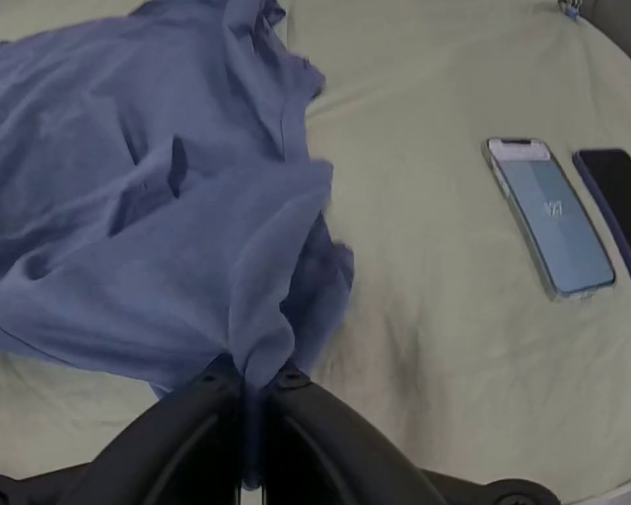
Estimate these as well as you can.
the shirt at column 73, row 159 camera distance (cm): 23.9
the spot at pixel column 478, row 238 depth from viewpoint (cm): 24.3
